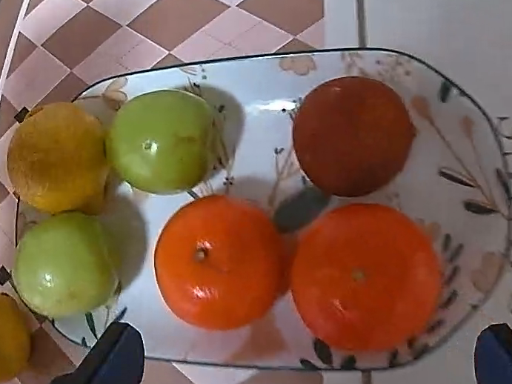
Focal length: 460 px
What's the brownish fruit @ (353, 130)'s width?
53 mm

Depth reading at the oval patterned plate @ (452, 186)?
222 mm

